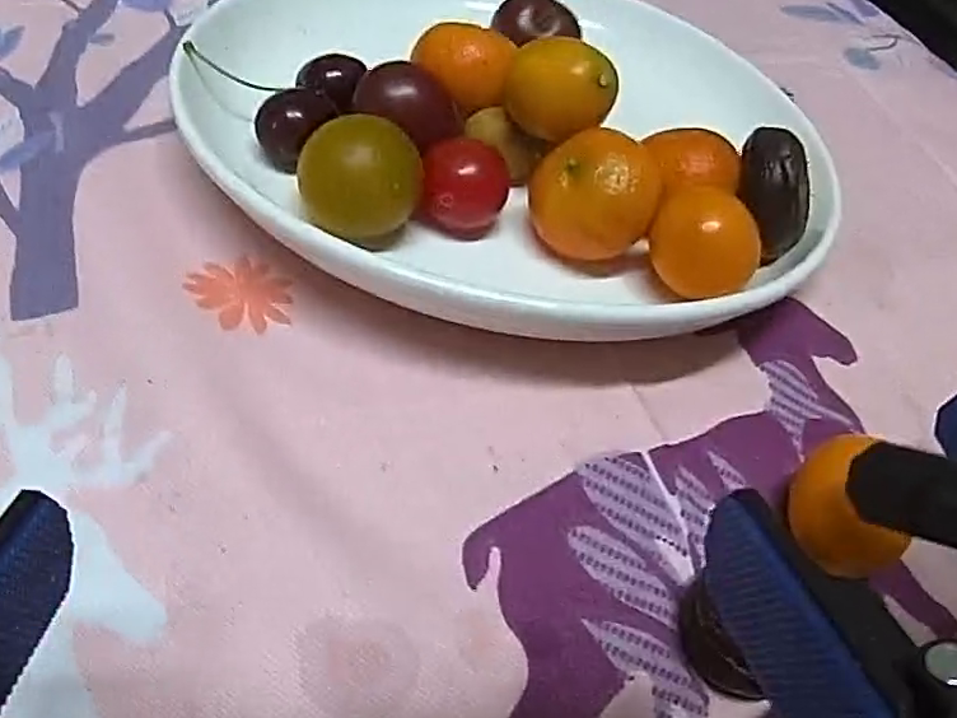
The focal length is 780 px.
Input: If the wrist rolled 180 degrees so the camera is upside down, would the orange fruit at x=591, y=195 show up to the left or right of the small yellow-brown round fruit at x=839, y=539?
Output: right
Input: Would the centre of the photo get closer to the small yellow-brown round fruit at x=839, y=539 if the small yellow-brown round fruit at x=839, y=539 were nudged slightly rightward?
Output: no
